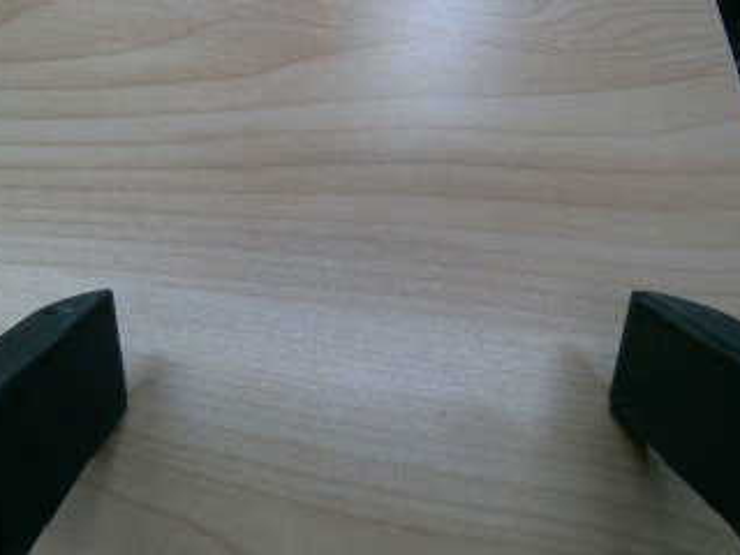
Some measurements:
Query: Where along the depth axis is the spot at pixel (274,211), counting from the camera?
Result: Its depth is about 0.117 m.
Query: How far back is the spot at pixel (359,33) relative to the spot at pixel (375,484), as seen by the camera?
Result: The spot at pixel (359,33) is farther by 0.054 m.
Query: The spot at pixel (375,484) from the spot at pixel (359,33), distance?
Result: Around 0.121 m.
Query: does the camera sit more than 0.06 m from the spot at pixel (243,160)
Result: yes
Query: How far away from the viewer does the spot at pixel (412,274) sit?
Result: 0.112 m.
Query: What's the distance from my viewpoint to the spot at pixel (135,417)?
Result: Roughly 0.093 m.
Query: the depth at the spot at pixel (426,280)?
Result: About 0.112 m.
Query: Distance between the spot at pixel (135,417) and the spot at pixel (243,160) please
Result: About 0.065 m.
